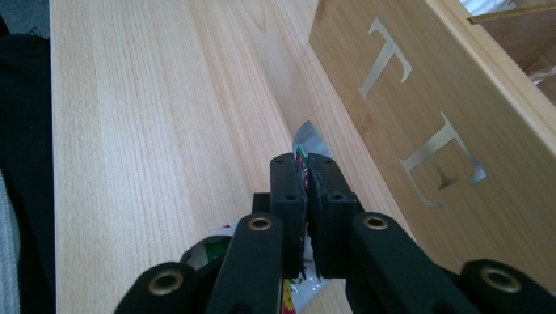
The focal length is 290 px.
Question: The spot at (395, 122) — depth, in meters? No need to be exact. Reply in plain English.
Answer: Relative to the camera, the spot at (395, 122) sits at a depth of 0.13 m.

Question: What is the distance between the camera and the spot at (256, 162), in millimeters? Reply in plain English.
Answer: From the viewpoint of this photo, the spot at (256, 162) is 145 mm away.

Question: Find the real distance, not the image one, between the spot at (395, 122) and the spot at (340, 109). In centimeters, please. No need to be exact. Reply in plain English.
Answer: The spot at (395, 122) and the spot at (340, 109) sit about 4 cm from each other.

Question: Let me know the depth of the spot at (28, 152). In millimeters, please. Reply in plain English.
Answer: The spot at (28, 152) appears at a camera distance of 157 mm.

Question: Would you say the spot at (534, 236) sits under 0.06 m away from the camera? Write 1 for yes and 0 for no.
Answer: 0

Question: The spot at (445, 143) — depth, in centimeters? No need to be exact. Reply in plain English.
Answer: The distance between the lens and the spot at (445, 143) is 11 cm.

